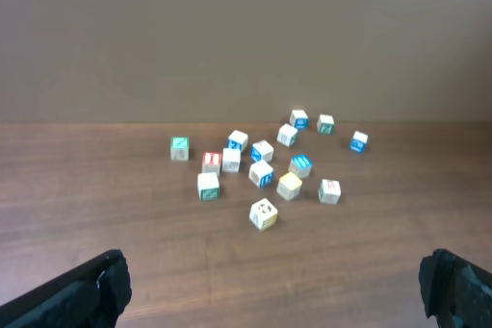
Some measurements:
[request] Along the approach axis, how far is the white cube located at 329,191 ahead of the jaws, in m? Tell me briefly.
[reply] Looks like 0.38m.
[request] For alignment with the white cube located at 329,191, is a rightward move of the end effector required? Answer yes or no.
[reply] yes
